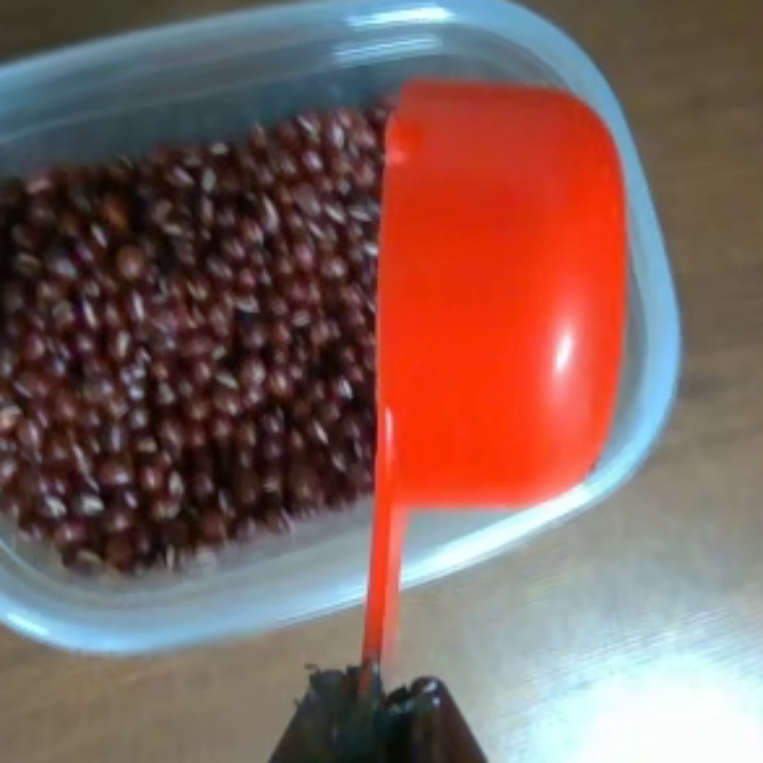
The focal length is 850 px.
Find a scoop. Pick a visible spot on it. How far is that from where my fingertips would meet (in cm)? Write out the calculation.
Where the fingertips would meet: pixel (392, 717), depth ≈ 9.5 cm
Scoop: pixel (501, 235), depth ≈ 9.3 cm
Forward = object depth - fingertip depth = 9.3 - 9.5 = -0.2 cm
Right of the fingertips ≈ 1.2 cm
Down from the fingertips ≈ -5.4 cm
Total distance = √(forward² + right² + down²) = √((-0.2)² + 1.2² + (-5.4)²) = 5.5 cm
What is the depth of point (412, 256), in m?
0.09
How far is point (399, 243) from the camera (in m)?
0.09
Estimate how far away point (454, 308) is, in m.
0.09
